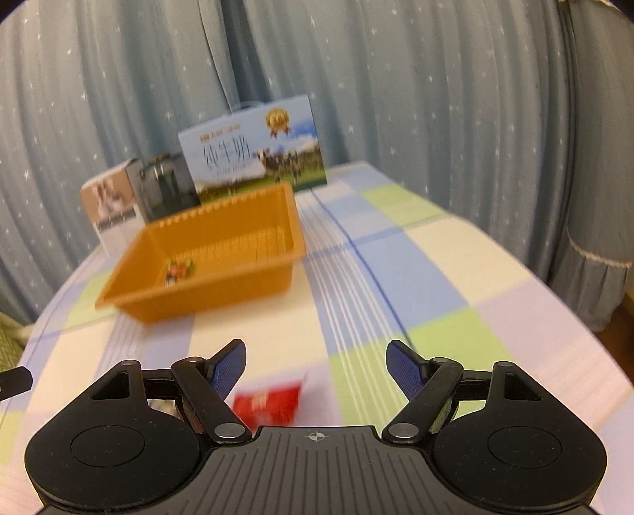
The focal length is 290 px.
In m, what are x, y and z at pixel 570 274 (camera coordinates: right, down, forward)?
(1.060, -0.001, 0.904)

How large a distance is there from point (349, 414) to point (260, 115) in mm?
542

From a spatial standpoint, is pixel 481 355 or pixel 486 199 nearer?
pixel 481 355

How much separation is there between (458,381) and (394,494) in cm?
4.9

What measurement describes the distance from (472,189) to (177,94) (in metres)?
1.05

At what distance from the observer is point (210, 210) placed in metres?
0.45

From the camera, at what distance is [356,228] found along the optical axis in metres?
0.43

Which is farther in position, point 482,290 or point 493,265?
point 493,265

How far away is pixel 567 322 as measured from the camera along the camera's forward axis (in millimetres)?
208

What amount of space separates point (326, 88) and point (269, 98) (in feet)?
0.51

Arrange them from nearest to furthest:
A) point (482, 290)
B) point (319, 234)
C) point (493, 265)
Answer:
point (482, 290) → point (493, 265) → point (319, 234)

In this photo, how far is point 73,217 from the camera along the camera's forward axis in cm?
71.3

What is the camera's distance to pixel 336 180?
63.1 cm

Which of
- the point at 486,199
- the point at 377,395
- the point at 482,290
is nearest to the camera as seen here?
the point at 377,395

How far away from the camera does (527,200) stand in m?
0.89

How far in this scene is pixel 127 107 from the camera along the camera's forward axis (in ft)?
1.96

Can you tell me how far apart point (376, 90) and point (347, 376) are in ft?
2.53

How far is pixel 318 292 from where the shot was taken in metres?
0.34

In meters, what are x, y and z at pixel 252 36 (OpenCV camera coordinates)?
(-0.168, -0.617, 0.570)

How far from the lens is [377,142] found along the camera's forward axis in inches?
31.15

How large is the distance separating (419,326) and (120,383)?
245 millimetres

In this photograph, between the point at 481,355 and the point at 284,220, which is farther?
the point at 284,220

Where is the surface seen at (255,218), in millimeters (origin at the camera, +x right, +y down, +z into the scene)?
(-97, -89, 459)
